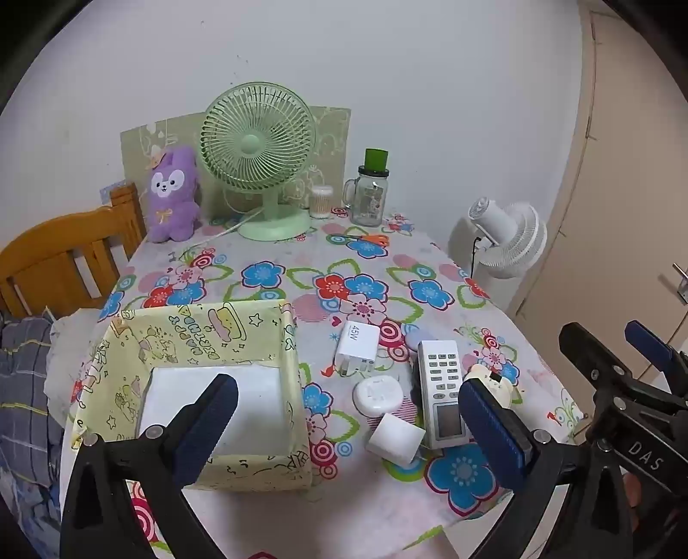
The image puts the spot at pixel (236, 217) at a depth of 61.2 cm.
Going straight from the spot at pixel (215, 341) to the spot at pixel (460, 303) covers 37.8 cm.
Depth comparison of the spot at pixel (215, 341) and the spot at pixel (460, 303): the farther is the spot at pixel (460, 303).
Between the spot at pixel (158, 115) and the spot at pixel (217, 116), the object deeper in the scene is the spot at pixel (158, 115).
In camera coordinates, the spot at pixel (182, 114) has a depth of 41.2 cm.
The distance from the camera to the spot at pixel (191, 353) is 24.3 cm.
